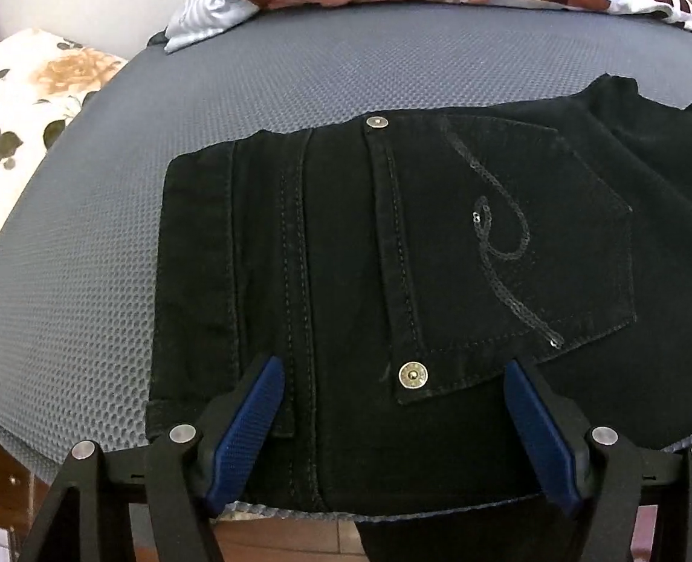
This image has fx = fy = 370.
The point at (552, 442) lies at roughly 7.0 cm from the camera.
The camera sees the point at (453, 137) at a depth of 15.3 cm.
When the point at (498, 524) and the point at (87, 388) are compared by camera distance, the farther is the point at (87, 388).
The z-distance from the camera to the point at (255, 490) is 10.3 cm.
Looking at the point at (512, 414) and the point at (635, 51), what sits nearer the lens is the point at (512, 414).
